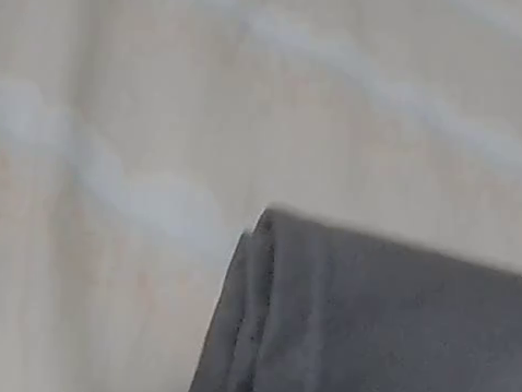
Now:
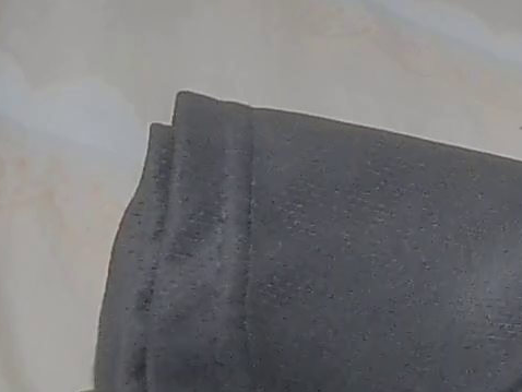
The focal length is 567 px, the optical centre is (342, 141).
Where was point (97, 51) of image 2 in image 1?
[186, 147]
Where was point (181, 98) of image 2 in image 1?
[271, 213]
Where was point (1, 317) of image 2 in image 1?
[100, 386]
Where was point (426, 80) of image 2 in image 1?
[466, 194]
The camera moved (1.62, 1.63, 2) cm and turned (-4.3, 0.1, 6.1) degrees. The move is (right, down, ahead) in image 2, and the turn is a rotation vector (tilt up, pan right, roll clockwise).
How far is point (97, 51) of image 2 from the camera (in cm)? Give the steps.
In image 1: (186, 147)
Lens distortion: too large to triangulate
Depth ~ 12.7 cm
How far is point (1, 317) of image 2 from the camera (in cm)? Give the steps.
In image 1: (100, 386)
Lens distortion: too large to triangulate
Depth ~ 9.1 cm
